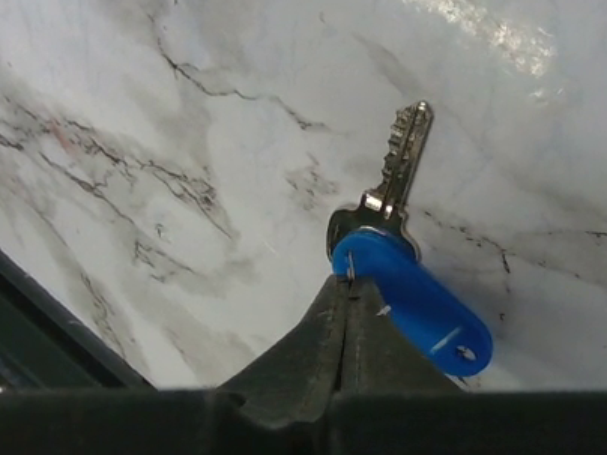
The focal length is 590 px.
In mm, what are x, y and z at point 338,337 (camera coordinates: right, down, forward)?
(6, 19, 102)

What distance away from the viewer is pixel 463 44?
0.115 meters

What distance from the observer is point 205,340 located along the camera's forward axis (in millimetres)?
221

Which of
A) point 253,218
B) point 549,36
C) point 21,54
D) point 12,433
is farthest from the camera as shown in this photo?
point 21,54

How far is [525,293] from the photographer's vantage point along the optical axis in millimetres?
132

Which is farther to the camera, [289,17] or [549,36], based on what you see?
[289,17]

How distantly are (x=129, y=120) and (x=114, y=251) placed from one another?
0.196ft

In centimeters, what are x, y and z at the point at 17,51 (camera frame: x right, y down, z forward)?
(-9.5, -5.9, 20.7)

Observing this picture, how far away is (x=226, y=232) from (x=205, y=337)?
0.052 m

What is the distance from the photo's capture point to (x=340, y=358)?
92 mm

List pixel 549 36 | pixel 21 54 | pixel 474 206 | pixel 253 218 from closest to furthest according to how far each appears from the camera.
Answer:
pixel 549 36
pixel 474 206
pixel 253 218
pixel 21 54

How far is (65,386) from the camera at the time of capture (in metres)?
0.318

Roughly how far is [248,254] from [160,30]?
6.8cm

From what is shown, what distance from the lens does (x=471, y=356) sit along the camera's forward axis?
0.483 feet

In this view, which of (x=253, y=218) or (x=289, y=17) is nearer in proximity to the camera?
(x=289, y=17)

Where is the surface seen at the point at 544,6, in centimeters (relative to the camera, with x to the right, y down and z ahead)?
(4.4, -4.1, 10.2)

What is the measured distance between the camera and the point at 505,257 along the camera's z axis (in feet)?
0.429

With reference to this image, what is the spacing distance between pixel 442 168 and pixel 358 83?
27mm

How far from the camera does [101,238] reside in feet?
0.753

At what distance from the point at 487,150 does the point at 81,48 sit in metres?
0.130

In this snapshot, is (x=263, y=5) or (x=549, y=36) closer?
(x=549, y=36)

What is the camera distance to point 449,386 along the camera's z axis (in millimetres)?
81

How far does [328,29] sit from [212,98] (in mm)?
44
